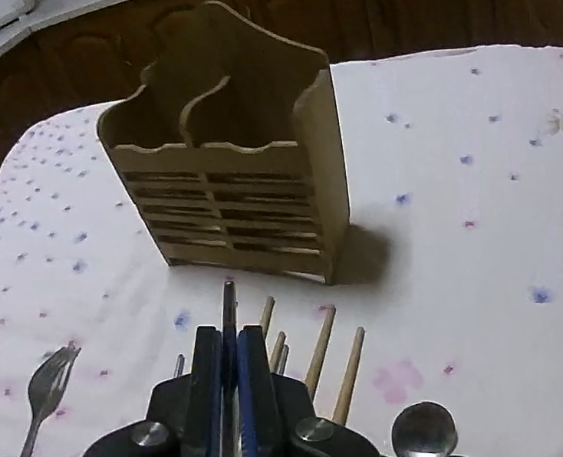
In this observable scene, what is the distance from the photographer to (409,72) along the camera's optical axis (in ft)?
1.685

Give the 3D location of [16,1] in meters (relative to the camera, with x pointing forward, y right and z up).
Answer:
(1.444, -0.988, 0.876)

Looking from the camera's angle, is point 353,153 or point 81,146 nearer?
point 353,153

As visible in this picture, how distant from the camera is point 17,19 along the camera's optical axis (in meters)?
1.504

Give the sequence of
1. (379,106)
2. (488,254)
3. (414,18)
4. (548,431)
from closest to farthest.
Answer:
(548,431) → (488,254) → (379,106) → (414,18)

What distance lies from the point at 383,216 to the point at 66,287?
10.75 inches

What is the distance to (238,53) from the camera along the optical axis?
11.62 inches

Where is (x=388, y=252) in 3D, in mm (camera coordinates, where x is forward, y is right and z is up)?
(338, 78, -18)

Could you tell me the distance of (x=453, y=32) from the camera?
115.0 cm

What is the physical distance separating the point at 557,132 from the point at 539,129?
0.061 ft

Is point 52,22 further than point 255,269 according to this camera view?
Yes

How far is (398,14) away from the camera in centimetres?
114.8

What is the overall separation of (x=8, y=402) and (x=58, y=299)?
0.104 metres

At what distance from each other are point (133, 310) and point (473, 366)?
9.65 inches

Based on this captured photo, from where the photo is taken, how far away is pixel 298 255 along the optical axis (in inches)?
12.70

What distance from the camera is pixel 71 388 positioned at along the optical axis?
0.299 metres

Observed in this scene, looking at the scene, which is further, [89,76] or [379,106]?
[89,76]

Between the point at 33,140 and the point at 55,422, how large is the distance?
49.0cm

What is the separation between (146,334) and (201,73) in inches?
7.49

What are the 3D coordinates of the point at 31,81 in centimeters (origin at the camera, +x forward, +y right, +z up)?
(134.5, -81.0, 48.6)

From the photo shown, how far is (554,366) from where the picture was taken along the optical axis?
241 millimetres

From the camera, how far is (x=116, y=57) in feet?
4.444

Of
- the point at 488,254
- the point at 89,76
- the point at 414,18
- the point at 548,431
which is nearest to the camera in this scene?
the point at 548,431
